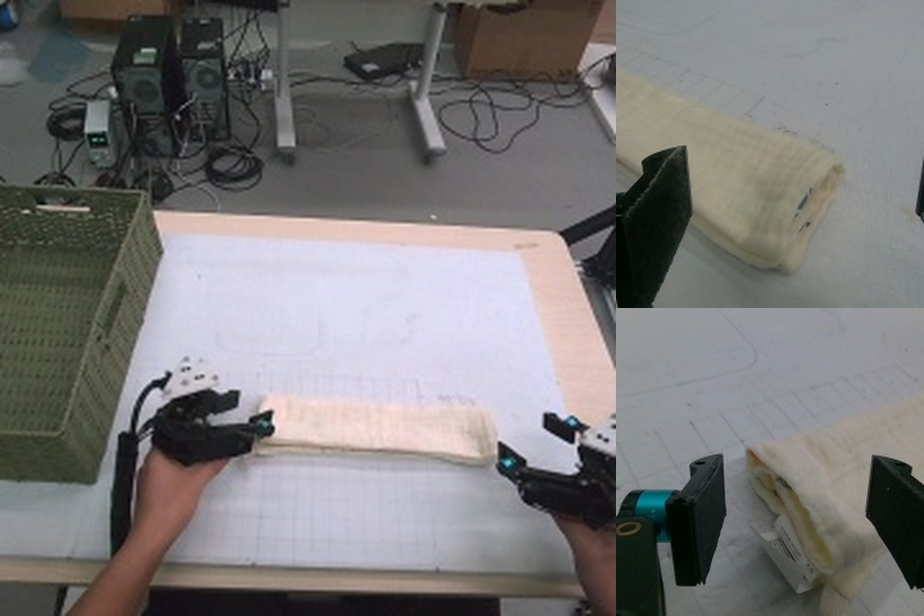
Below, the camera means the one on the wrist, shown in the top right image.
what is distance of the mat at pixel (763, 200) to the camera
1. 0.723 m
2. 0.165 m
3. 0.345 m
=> 2
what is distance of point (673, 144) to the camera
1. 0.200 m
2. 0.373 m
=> 1
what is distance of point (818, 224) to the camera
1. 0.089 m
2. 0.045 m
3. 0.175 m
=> 3
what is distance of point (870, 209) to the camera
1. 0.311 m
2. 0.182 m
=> 2
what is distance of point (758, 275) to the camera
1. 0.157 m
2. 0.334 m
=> 1
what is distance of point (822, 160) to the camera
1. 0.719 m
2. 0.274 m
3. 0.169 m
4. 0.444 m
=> 3
